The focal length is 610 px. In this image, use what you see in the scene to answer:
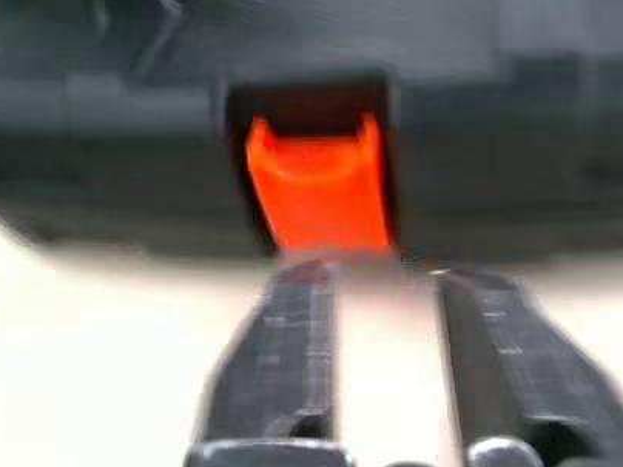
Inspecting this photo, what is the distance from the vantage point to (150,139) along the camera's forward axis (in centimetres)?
14.0

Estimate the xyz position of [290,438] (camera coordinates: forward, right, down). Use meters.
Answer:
(0.063, -0.002, 0.021)

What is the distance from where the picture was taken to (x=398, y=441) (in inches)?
5.35

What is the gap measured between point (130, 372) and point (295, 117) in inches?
3.22

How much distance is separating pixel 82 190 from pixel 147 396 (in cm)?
5.6

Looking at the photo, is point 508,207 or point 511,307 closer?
point 511,307

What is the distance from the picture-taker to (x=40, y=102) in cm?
14.8

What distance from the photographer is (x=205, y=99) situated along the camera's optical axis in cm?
13.6

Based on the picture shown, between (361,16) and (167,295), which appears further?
(167,295)

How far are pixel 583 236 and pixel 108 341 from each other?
128 mm

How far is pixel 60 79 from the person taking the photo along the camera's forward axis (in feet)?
0.49

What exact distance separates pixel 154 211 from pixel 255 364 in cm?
9.8

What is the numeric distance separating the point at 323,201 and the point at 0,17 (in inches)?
4.07

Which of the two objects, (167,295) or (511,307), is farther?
(167,295)

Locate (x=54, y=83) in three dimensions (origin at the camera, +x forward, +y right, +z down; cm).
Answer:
(14.9, -6.0, -3.5)

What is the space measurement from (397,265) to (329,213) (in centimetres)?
3.9

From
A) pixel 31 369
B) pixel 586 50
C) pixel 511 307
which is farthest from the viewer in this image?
pixel 31 369

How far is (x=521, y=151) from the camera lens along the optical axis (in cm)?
12.6

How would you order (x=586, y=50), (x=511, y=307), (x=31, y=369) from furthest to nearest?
(x=31, y=369) → (x=586, y=50) → (x=511, y=307)

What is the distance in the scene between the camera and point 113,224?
0.555 feet

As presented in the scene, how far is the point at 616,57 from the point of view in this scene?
11.6 cm

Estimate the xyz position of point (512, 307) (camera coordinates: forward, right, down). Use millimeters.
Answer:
(78, 27, 10)

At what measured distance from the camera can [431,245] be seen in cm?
15.1
